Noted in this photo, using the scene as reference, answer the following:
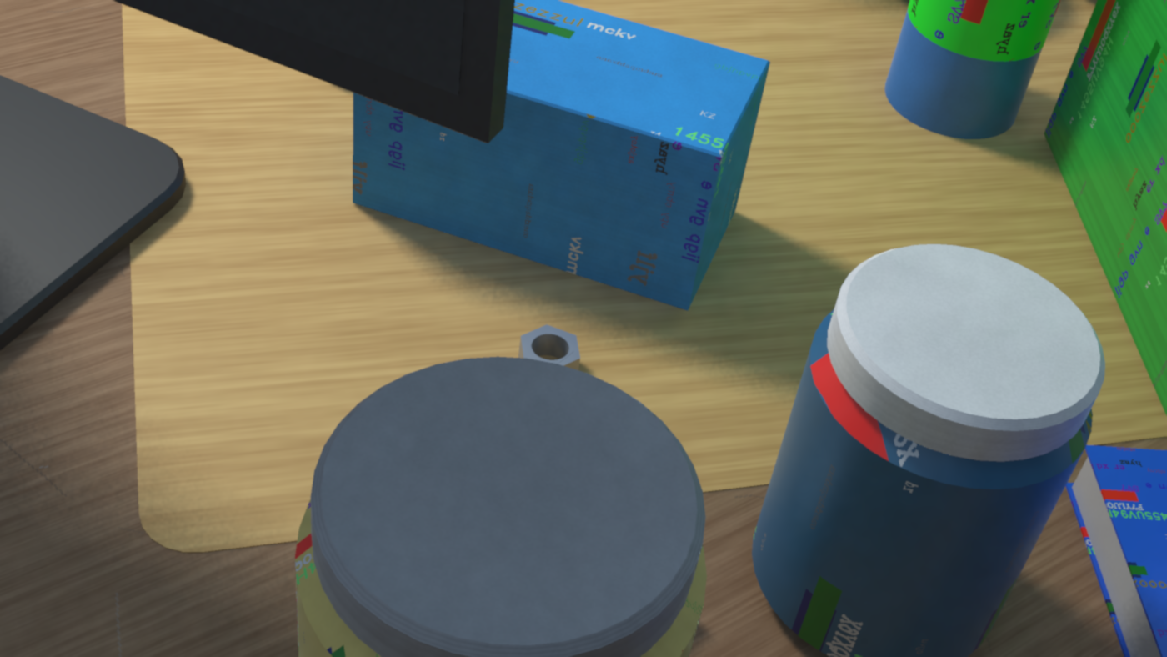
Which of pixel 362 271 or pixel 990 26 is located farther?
pixel 990 26

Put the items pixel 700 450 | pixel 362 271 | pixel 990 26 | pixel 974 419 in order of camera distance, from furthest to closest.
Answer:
pixel 990 26
pixel 362 271
pixel 700 450
pixel 974 419

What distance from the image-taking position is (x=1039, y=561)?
45.6 cm

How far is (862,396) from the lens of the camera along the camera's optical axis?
36.1 cm

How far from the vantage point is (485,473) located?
27.9 cm

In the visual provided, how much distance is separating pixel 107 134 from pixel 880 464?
333mm

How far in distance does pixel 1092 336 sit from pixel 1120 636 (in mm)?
116

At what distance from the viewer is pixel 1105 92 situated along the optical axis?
578 millimetres

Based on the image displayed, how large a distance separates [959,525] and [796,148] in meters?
0.27

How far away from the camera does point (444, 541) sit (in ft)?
0.87

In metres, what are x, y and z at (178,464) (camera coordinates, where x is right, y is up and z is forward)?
(-0.125, -0.042, 0.444)

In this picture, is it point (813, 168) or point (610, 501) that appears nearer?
point (610, 501)

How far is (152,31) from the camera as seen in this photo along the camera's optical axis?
619mm

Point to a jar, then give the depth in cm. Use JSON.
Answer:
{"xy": [924, 452], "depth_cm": 35.7}

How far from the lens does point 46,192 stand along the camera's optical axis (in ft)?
1.70

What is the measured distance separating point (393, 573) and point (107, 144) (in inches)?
13.26

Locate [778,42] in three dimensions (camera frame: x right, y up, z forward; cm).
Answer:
(9.1, 13.4, 67.1)

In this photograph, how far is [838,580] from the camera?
393 millimetres
